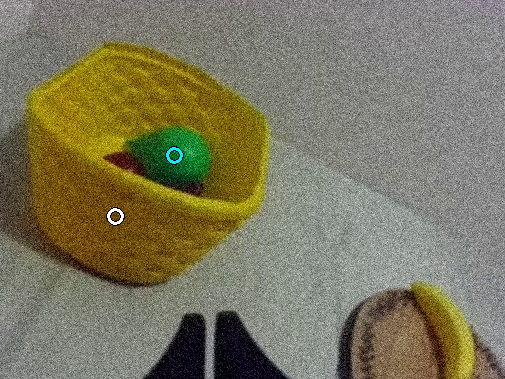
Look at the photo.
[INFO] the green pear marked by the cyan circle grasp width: 6.5 centimetres
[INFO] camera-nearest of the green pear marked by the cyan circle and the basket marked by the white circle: the basket
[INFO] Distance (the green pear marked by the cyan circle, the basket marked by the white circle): 13.5 centimetres
